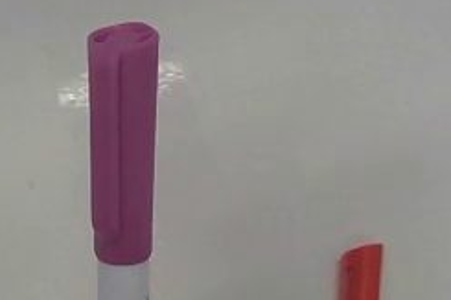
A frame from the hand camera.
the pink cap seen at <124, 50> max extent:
41 millimeters
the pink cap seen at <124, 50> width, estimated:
11 millimeters
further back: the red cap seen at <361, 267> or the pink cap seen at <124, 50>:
the red cap
